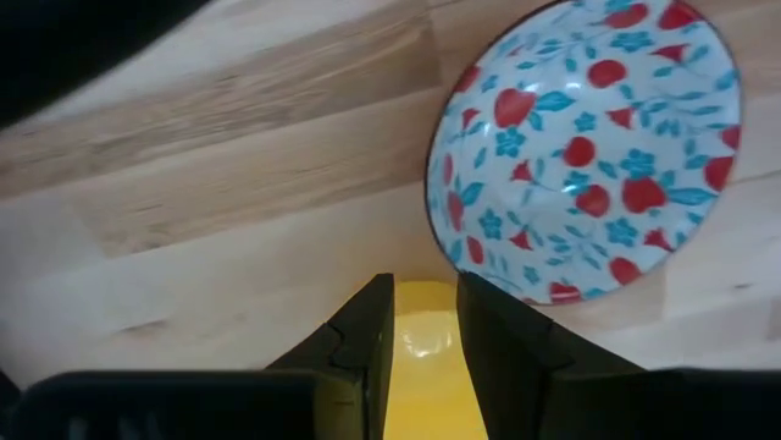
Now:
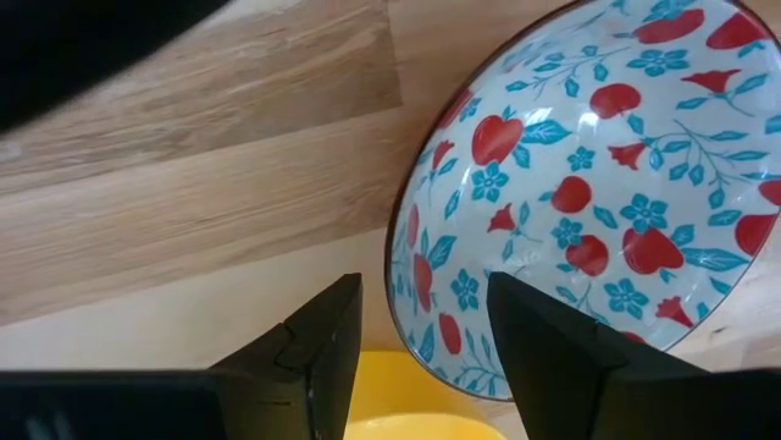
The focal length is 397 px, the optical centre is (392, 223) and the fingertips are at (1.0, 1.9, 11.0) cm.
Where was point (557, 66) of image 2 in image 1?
[555, 49]
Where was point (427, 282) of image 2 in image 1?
[459, 213]
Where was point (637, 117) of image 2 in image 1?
[626, 86]
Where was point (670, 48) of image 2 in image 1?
[634, 30]
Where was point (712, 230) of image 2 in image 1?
[687, 173]
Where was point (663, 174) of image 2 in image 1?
[651, 130]
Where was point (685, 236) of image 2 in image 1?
[668, 180]
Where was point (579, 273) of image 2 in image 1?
[585, 215]
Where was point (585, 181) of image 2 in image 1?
[589, 140]
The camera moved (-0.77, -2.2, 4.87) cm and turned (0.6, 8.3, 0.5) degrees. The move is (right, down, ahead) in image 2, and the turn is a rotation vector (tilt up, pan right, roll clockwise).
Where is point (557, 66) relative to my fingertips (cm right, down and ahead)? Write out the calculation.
Match in image 1: (555, 49)
Lens distortion: small
Corrected for the turn = (555, 49) rotated by (-0.6, -8.3, -0.5) degrees = (489, 61)
Disparity in x = 489 − 557 = -68 px
Pixels from centre = 489 − 392 = 97 px
Depth = (focal length × move right − pixels from centre × move ahead) / disparity = (397 × (-0.77) − 97 × 4.87) / (-68) = (-305.69 − 472.39) / (-68) = -778.08 / (-68) = 11.4 cm
Right of the camera = (x − centre x) × depth / focal length = (557 − 392) × 11.4 / 397 = 4.7 cm
Down from the camera = (y − centre y) × depth / focal length = (66 − 223) × 11.4 / 397 = -4.5 cm
Offset = (right, down, depth) − fingertips = (4.7, -4.5, 11.4) − (1.0, 1.9, 11.0) = (3.7, -6.4, 0.4) cm
Between the fingers? no
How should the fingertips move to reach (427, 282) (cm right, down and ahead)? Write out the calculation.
Match in image 1: (459, 213)
Lens distortion: small
Corrected for the turn = (459, 213) rotated by (-0.6, -8.3, -0.5) degrees = (401, 217)
Disparity in y = 217 − 282 = -65 px
Pixels from centre = 217 − 223 = -6 px
Depth = (focal length × move down − pixels from centre × move ahead) / disparity = (397 × (-2.2) − (-6) × 4.87) / (-65) = (-873.4 − (-29.22)) / (-65) = -844.18 / (-65) = 13.0 cm
Right of the camera = (x − centre x) × depth / focal length = (427 − 392) × 13.0 / 397 = 1.1 cm
Down from the camera = (y − centre y) × depth / focal length = (282 − 223) × 13.0 / 397 = 1.9 cm
Offset = (right, down, depth) − fingertips = (1.1, 1.9, 13.0) − (1.0, 1.9, 11.0) = (0.1, 0.0, 2.0) cm
Between the fingers? no
